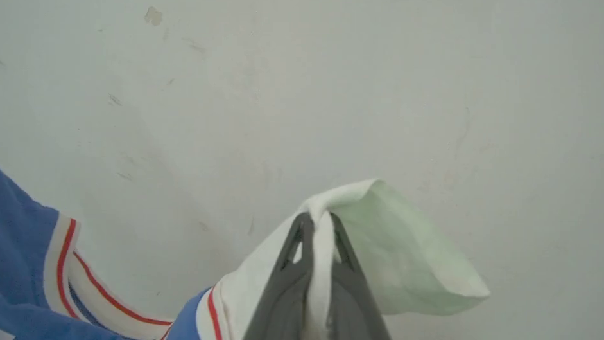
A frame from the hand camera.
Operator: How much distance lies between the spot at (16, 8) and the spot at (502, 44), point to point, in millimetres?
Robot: 471
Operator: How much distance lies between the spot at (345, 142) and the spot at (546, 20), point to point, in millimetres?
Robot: 222
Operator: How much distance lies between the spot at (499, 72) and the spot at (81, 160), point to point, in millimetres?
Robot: 466
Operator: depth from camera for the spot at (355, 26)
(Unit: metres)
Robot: 0.302
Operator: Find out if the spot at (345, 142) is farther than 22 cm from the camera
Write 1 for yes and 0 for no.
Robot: 1
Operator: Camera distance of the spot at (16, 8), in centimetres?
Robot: 31.5
